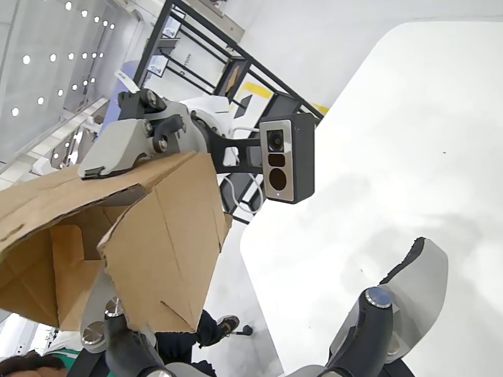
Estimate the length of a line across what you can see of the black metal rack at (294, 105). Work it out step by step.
Physical span ≈ 70.2 cm
Edges: (149, 38), (301, 97)
Span in the image = sqrt((301 - 149)^2 + (97 - 38)^2) = 163 px
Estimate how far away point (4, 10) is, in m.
3.160
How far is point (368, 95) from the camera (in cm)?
44.7
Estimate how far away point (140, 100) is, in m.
0.147
